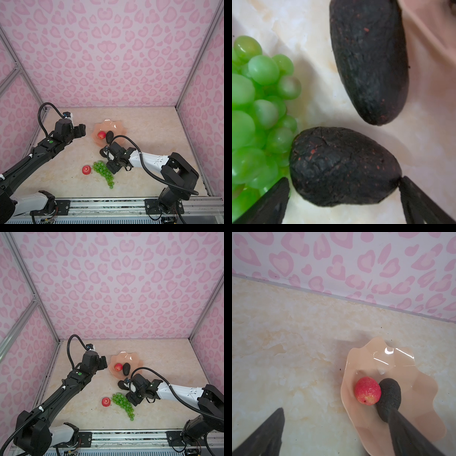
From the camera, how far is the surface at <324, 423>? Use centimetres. I'd estimate 27.1 cm.
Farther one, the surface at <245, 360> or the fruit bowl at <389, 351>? I'd go with the fruit bowl at <389, 351>.
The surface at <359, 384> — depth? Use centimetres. It's roughly 28.5 cm from the lens.
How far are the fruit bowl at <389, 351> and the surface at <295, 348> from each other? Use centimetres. I get 25.9 cm.
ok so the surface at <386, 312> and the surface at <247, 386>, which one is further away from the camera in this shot It's the surface at <386, 312>.
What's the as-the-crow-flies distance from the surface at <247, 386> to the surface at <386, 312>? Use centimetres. ~49.9 cm
